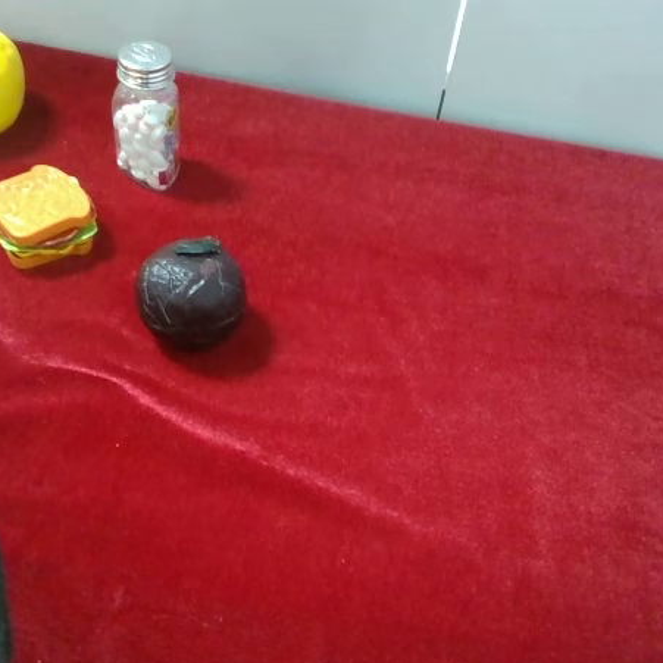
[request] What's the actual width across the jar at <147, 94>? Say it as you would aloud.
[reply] Four centimetres
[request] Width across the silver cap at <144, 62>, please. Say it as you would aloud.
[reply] Three centimetres
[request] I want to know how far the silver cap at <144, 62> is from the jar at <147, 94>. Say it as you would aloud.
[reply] Two centimetres
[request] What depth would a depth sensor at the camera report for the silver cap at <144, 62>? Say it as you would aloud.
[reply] Fifty-two centimetres
